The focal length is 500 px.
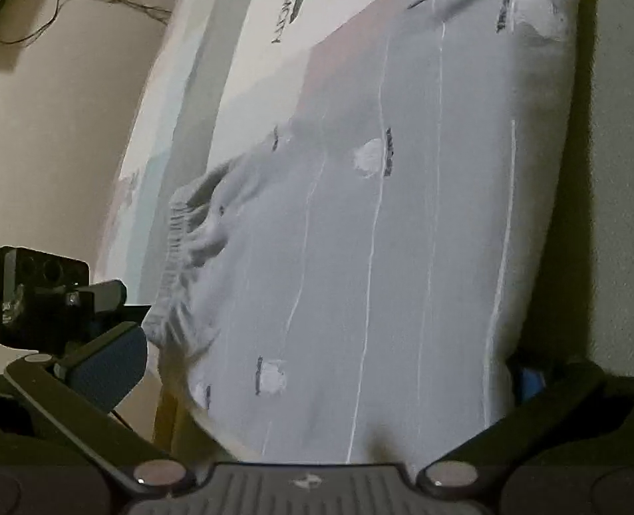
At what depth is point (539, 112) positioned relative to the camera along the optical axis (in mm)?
126

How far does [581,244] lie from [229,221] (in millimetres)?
236

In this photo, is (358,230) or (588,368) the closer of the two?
(588,368)

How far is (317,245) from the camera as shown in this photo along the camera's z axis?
20.1 centimetres

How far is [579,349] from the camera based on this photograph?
0.12 m

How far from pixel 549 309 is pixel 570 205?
29 mm

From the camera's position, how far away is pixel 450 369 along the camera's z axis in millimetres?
125

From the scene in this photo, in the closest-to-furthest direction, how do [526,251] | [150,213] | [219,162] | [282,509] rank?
[282,509]
[526,251]
[219,162]
[150,213]

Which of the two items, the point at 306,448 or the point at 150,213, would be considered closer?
the point at 306,448

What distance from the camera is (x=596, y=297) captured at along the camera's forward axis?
113 millimetres

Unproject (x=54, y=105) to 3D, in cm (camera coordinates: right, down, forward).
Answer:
(-98.5, -55.2, 160.8)

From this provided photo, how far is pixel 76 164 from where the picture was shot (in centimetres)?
165.7

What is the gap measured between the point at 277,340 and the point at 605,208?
142mm

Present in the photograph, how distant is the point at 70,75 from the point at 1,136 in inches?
13.97

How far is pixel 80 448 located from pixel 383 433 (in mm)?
101

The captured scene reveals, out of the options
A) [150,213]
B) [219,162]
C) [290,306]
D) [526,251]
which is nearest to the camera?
[526,251]

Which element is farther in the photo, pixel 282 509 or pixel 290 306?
pixel 290 306

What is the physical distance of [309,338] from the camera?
190 millimetres

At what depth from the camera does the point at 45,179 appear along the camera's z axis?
1603mm

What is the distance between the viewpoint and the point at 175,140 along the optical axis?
2.145 ft

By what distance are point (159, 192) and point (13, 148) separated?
126.7 centimetres

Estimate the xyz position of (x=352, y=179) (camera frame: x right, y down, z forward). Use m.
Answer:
(0.014, -0.031, 0.197)

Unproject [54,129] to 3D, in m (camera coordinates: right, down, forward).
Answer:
(-0.974, -0.459, 1.615)
